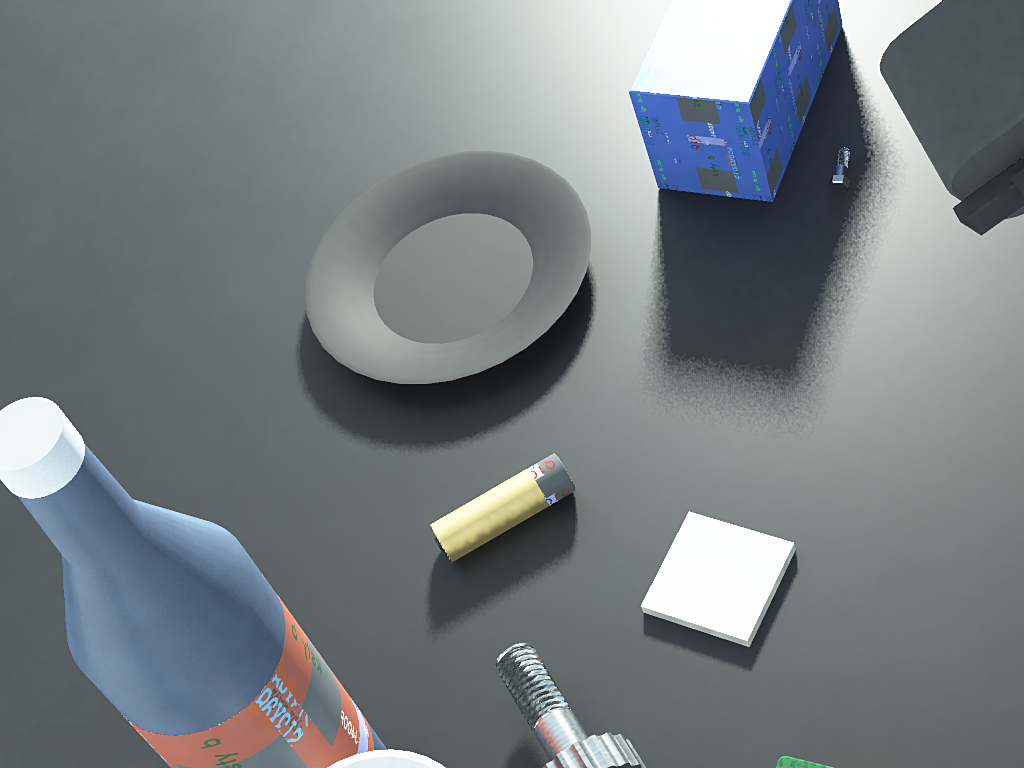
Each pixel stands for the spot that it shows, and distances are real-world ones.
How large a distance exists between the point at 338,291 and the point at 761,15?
0.878ft

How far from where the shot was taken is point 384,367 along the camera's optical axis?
1010 millimetres

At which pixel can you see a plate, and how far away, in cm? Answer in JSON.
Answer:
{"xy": [448, 267], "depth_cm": 105.4}

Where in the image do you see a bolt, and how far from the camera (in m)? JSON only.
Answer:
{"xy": [840, 177], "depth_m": 1.011}

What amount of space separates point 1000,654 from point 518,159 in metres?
0.392

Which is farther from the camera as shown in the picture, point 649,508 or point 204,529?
point 649,508

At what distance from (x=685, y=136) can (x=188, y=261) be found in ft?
0.988

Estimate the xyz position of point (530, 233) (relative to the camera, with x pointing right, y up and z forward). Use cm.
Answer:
(1.0, 8.1, 105.1)

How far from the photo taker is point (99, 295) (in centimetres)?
111.8

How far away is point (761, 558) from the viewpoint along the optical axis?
2.933ft

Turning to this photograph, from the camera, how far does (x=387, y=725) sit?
90.1 centimetres

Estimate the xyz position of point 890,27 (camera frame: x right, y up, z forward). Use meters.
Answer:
(0.210, 0.197, 1.078)

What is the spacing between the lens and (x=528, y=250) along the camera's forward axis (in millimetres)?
1046

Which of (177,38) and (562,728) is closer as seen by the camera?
(562,728)

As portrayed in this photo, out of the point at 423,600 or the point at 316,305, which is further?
the point at 316,305

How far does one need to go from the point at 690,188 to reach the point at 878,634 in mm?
288

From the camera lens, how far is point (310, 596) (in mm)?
955

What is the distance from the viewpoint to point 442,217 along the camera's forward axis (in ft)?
3.534

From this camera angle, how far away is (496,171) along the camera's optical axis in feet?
3.522
